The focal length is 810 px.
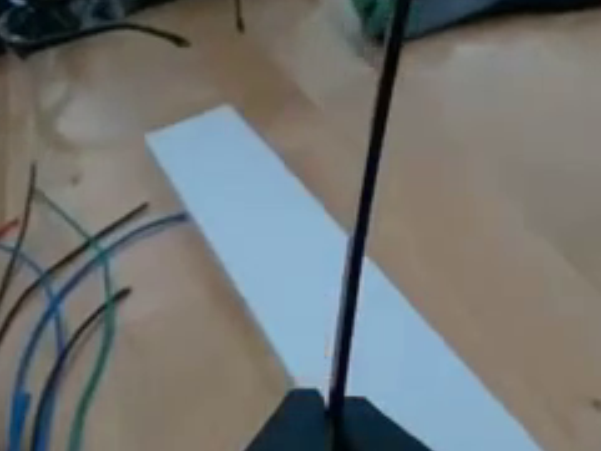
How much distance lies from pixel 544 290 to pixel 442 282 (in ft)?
0.12

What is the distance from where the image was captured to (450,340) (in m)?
0.28

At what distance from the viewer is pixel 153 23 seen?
606mm

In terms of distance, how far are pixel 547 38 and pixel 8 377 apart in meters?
0.34

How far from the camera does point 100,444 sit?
27.3 centimetres

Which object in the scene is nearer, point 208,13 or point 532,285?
point 532,285

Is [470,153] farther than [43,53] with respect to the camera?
No

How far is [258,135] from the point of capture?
425mm

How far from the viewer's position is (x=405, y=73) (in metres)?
0.46

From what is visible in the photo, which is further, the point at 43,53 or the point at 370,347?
the point at 43,53

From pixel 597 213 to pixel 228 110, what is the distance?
207mm

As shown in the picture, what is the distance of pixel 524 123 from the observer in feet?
1.30

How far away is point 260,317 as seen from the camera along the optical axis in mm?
308

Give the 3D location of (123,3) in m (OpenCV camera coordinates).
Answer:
(-0.135, -0.168, 0.621)

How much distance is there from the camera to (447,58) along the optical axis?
1.527ft

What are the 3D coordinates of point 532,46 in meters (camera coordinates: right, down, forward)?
(0.126, -0.097, 0.460)

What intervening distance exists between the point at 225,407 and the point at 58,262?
13.5cm
